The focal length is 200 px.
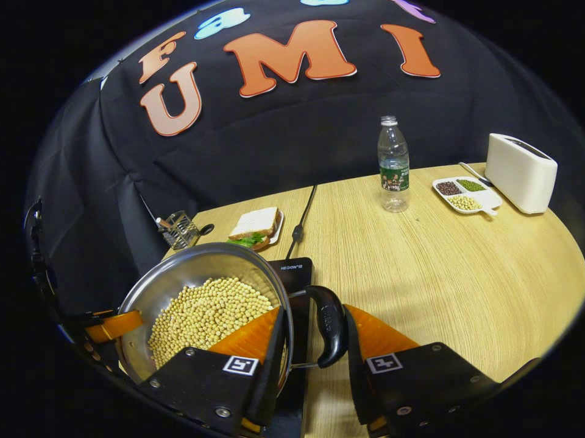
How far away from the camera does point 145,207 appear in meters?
0.663

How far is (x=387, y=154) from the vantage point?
30.8cm

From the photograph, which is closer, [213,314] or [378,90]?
[213,314]

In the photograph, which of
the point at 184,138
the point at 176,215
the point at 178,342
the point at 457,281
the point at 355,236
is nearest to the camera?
the point at 178,342

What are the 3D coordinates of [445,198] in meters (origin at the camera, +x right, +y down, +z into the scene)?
(0.330, -0.054, 0.329)

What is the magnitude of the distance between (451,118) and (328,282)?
0.687 m

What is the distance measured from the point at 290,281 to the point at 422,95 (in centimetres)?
67.5

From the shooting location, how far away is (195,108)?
482 mm

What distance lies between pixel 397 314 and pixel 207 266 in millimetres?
261

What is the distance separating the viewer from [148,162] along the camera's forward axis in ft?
1.979

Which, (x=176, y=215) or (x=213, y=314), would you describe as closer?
(x=213, y=314)

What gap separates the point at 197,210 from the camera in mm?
774

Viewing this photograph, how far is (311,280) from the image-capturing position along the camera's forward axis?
24.2 cm

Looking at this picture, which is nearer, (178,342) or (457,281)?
(178,342)

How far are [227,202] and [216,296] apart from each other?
1.916 ft

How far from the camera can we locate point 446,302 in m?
0.181

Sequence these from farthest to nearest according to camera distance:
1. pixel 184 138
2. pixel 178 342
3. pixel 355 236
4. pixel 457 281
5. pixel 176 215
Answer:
pixel 184 138 → pixel 176 215 → pixel 355 236 → pixel 457 281 → pixel 178 342

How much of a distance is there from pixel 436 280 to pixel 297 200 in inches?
16.03

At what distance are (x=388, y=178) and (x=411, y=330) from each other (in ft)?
0.988

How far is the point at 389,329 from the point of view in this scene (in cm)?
8.9

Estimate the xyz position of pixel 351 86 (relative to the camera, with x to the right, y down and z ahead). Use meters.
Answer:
(0.157, -0.440, 0.421)

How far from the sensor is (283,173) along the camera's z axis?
646 millimetres

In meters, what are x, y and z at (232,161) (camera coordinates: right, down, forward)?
(-0.210, -0.224, 0.628)
